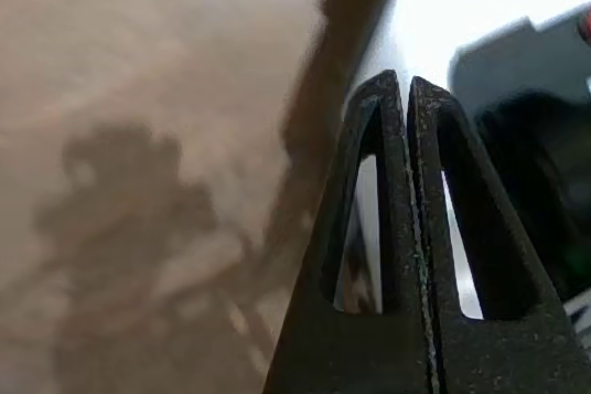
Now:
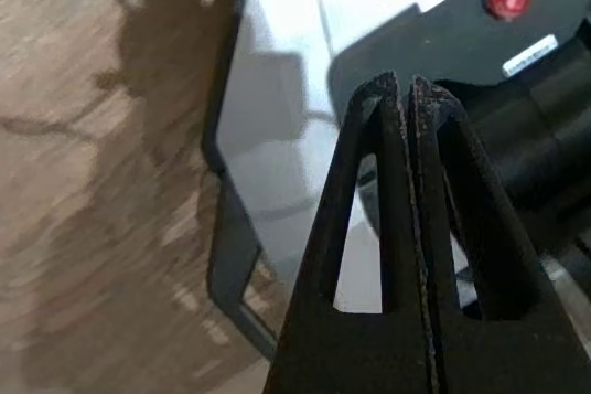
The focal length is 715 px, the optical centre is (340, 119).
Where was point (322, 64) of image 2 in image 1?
[446, 56]
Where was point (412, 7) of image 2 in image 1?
[525, 19]
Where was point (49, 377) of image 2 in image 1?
[89, 381]
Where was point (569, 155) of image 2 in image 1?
out of view
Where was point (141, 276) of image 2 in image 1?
[200, 287]
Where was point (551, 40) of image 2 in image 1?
out of view
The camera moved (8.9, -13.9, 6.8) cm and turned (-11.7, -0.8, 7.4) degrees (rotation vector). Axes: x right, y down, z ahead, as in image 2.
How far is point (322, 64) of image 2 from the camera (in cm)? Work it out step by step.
In image 1: (446, 56)
Lens distortion: small
Without the rotation = (446, 56) rotated by (11.7, 0.8, -7.4) degrees = (442, -111)
Shift in y = -111 − 64 = -175 px
Pixels from centre = -111 − 119 = -230 px
Depth = (focal length × move down − pixels from centre × move ahead) / shift = (715 × (-13.9) − (-230) × 6.8) / (-175) = (-9938.5 − (-1564)) / (-175) = -8374.5 / (-175) = 47.9 cm
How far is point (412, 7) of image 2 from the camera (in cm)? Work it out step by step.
In image 1: (525, 19)
Lens distortion: small
Without the rotation = (525, 19) rotated by (11.7, 0.8, -7.4) degrees = (521, -162)
Shift in y = -162 − 7 = -169 px
Pixels from centre = -162 − 119 = -281 px
Depth = (focal length × move down − pixels from centre × move ahead) / shift = (715 × (-13.9) − (-281) × 6.8) / (-169) = (-9938.5 − (-1910.8)) / (-169) = -8027.7 / (-169) = 47.5 cm
